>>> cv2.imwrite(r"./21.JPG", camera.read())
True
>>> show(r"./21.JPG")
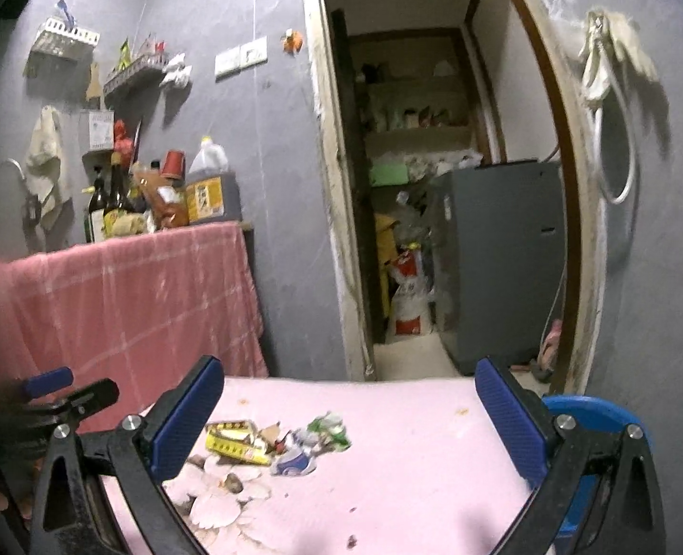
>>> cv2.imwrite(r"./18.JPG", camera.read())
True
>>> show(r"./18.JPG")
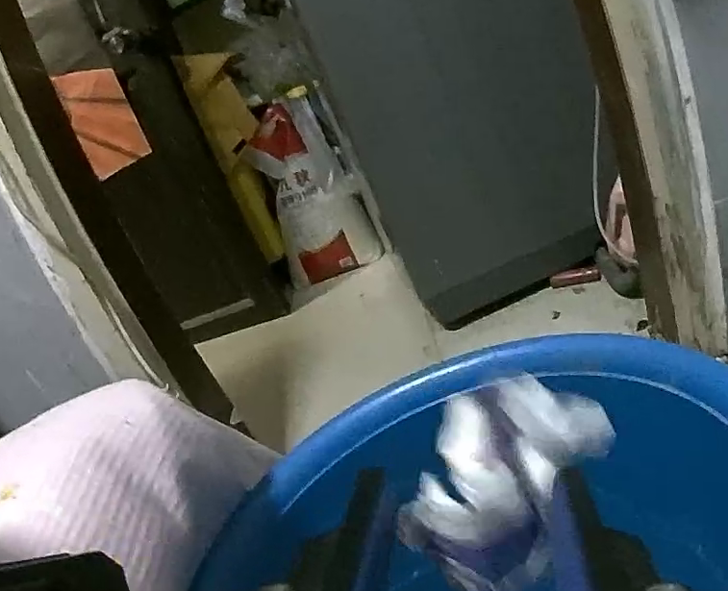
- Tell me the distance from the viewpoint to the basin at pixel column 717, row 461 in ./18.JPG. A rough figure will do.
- 208 mm
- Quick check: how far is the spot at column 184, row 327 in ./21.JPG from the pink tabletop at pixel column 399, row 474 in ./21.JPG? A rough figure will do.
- 418 mm
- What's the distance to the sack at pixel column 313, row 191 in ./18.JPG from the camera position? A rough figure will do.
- 1532 mm
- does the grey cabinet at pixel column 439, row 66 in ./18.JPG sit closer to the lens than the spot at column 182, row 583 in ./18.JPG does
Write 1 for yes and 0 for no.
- 0
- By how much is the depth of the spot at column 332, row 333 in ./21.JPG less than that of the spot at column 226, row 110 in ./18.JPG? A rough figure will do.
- 698 mm
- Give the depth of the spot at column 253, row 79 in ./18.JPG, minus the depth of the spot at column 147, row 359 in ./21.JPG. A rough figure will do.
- 1159 mm
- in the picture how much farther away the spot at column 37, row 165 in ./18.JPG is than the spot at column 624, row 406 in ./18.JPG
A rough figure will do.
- 357 mm
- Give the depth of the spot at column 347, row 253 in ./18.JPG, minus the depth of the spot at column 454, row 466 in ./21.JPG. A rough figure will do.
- 1379 mm
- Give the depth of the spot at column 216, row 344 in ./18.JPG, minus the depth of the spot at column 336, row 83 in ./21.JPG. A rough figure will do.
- 925 mm
